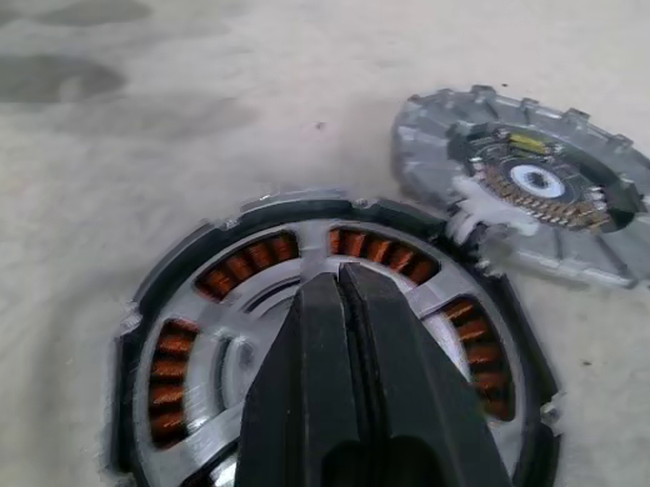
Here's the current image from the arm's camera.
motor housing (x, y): (155, 442)
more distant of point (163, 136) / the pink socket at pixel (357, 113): not in frame
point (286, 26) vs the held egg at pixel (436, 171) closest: no held egg in view
